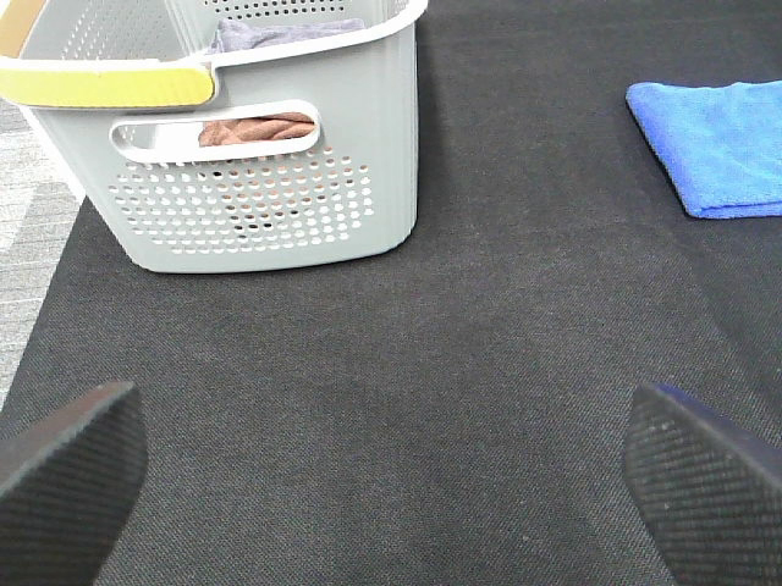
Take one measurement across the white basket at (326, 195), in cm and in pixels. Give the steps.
Physical span: about 20.6 cm
Edges: (48, 136), (417, 136)
Span in pixels = 417 - 48 = 369 px
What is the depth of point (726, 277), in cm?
39.9
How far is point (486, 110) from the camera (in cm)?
53.1
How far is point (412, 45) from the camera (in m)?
0.328
